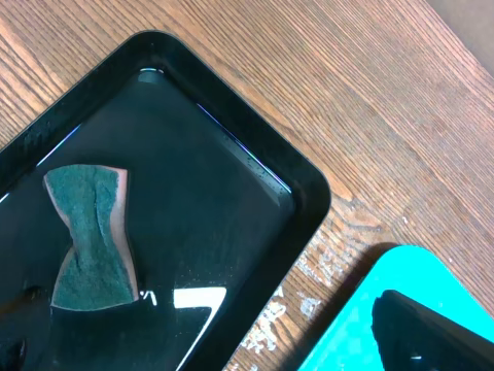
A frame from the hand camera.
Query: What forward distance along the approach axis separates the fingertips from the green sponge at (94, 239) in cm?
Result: 9.8
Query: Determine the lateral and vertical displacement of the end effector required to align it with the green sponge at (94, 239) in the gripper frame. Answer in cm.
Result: 7.2 left, 4.7 down
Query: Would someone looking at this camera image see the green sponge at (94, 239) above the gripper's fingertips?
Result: yes
